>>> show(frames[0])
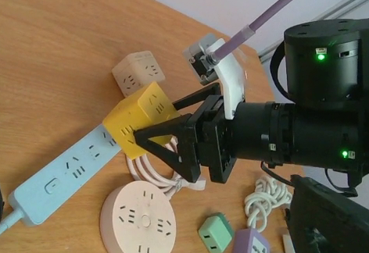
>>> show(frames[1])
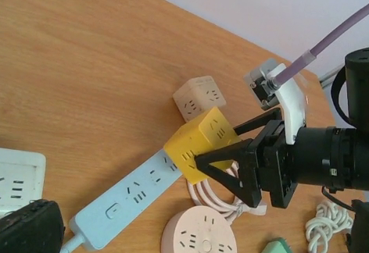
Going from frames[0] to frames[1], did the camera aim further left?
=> yes
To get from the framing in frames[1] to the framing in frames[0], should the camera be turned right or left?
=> right
